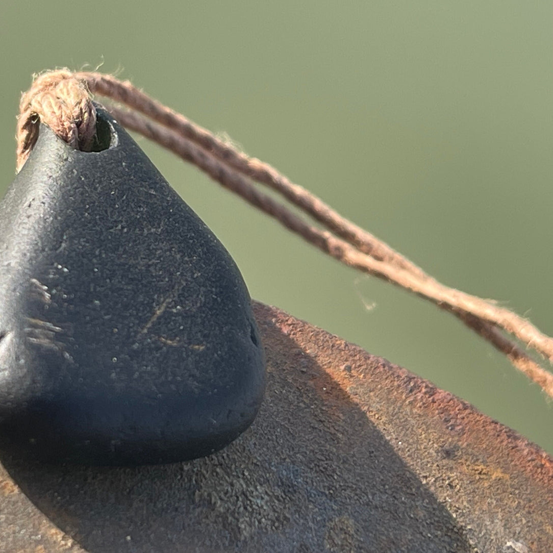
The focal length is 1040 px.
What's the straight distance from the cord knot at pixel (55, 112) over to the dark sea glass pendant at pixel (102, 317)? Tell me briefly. It's about 2.0 centimeters.
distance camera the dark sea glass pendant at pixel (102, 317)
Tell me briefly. About 7.9 centimeters.
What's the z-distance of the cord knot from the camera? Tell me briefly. Roughly 8.9 centimeters.
